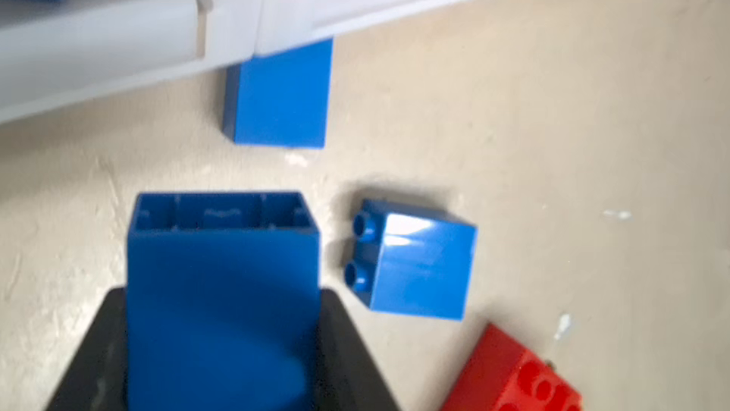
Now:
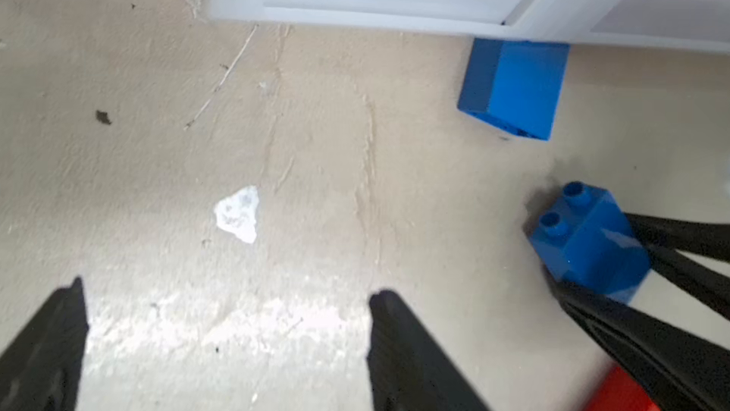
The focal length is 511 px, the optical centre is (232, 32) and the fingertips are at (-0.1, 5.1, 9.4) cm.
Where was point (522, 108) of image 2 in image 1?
[280, 125]
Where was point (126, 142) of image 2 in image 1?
out of view
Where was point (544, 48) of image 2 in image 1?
[293, 50]
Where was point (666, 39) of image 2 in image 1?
[429, 2]
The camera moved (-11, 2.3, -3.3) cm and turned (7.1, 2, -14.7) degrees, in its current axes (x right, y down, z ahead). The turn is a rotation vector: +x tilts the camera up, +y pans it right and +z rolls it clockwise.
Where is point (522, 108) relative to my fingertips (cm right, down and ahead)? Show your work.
Match in image 1: (280, 125)
Lens distortion: small
Corrected for the turn = (280, 125) rotated by (-7.1, -2, 14.7) degrees = (229, 199)
Disparity in x = 229 − 522 = -293 px
Pixels from centre = 229 − 232 = -3 px
Depth = (focal length × move right − pixels from centre × move ahead) ÷ disparity = (511 × (-11) − (-3) × (-3.3)) ÷ (-293) = (-5621 − 9.9) ÷ (-293) = -5630.9 ÷ (-293) = 19.2 cm
Right of the camera ≈ 10.9 cm
Down from the camera ≈ 2.7 cm
Offset = (right, down, depth) − fingertips = (10.9, 2.7, 19.2) − (-0.1, 5.1, 9.4) = (11.0, -2.4, 9.8) cm
Between the fingers? no
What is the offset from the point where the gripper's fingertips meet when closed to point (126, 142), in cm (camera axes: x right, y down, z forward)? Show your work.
Match in image 1: out of view, so can't triangulate
Estimated depth ≈ 16.5 cm
Right of the camera ≈ -3.4 cm
Down from the camera ≈ 3.3 cm
Offset = (right, down, depth) − fingertips = (-3.4, 3.3, 16.5) − (-0.1, 5.1, 9.4) = (-3.3, -1.8, 7.1) cm
Between the fingers? no
